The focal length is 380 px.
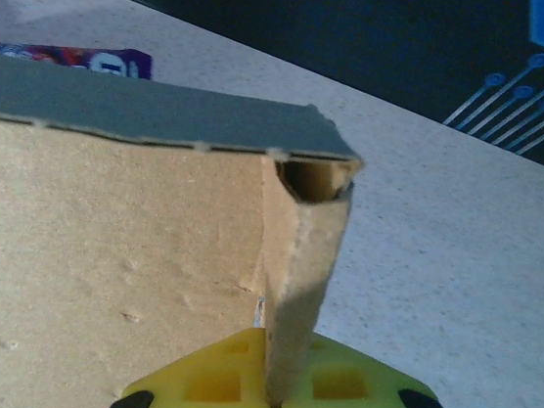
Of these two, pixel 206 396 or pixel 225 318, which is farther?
pixel 225 318

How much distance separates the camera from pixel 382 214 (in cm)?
42.1

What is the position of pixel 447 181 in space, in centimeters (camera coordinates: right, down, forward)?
(21.2, -2.7, 46.3)

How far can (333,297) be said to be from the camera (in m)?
0.372

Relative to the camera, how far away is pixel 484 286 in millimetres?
420

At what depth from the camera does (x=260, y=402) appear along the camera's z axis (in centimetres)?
6.0

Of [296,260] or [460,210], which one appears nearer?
[296,260]

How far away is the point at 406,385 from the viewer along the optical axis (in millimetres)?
64

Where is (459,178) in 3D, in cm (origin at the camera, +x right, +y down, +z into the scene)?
(22.9, -3.1, 46.9)

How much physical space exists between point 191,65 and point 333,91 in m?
0.172

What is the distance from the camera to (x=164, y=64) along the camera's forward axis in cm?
42.5

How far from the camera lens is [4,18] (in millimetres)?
396

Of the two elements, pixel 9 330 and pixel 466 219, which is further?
pixel 466 219

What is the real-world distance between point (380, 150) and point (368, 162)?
2.6 cm

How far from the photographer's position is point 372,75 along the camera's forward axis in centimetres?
45.9

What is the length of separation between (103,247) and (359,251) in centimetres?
32.1

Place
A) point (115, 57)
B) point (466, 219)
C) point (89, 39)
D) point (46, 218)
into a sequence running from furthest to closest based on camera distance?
point (466, 219) > point (89, 39) > point (115, 57) > point (46, 218)

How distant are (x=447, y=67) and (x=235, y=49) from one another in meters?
0.243

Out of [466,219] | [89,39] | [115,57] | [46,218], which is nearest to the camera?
[46,218]

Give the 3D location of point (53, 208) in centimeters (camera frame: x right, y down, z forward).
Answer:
(-6.1, 0.1, 10.6)

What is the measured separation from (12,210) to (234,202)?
0.202ft

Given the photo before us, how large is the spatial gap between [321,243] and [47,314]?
0.107 meters

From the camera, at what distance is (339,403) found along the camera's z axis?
0.059 m
